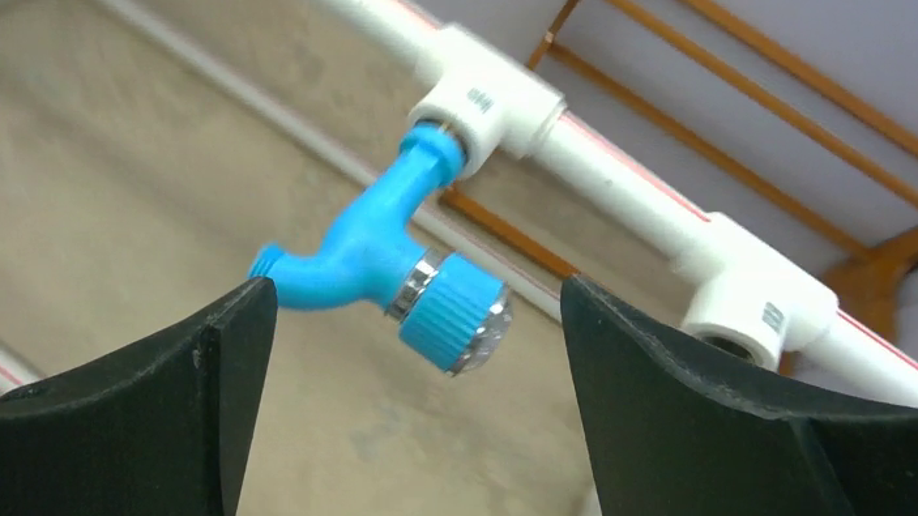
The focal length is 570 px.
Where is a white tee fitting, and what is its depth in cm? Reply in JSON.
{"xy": [761, 311], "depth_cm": 22.4}
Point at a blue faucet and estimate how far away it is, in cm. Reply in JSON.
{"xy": [431, 289], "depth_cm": 20.0}
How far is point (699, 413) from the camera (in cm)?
7.6
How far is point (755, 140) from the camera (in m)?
0.647
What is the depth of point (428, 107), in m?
0.229
